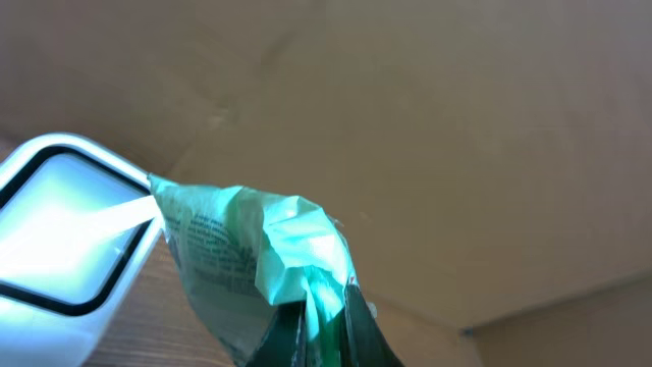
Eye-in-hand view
What's the spatial distance between the surface at (104, 351) and the surface at (125, 54)?
Answer:
207 millimeters
For my depth test, please say which of the surface at (125, 54) and the surface at (383, 310) is the farther object.
Answer:
the surface at (383, 310)
Estimate the camera's range to the surface at (464, 38).
Answer:
240 millimeters
Tell me the distance from the viewpoint to the surface at (104, 351).
Answer:
229 millimeters
Who is nearer to the camera, the surface at (319, 73) or the surface at (128, 209)?
Answer:
the surface at (128, 209)
How far from the camera would you say the surface at (231, 24) is?
Answer:
219 millimeters
How far is it from the surface at (383, 310) over to the surface at (128, 209)?
Answer:
409 millimeters
